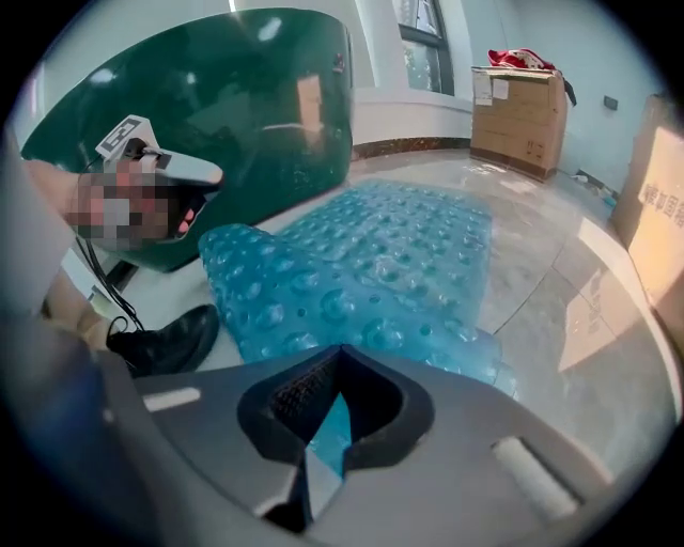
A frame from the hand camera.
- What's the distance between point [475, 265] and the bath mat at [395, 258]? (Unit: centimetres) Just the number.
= 11.9
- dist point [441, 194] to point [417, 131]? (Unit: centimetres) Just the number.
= 90.4
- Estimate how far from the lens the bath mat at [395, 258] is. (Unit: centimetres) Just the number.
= 23.6
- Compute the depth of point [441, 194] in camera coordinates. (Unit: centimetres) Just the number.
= 36.6
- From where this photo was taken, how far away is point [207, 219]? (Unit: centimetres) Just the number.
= 34.8
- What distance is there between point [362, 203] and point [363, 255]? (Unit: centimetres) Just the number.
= 19.5
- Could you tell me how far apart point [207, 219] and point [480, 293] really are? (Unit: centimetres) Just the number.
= 57.8
